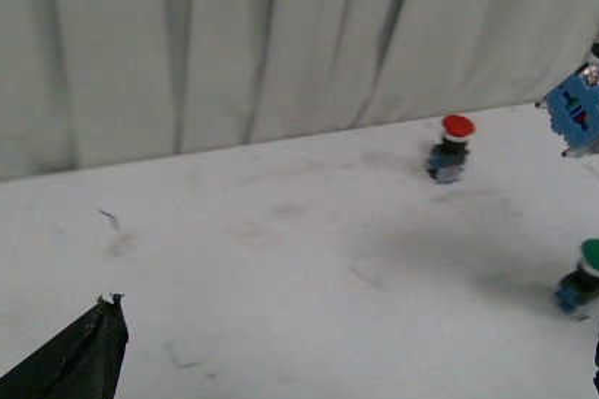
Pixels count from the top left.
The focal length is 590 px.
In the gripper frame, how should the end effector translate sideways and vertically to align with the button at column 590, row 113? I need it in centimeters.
Right 11.1 cm and down 2.5 cm.

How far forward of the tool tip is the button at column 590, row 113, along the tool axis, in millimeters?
144 mm.

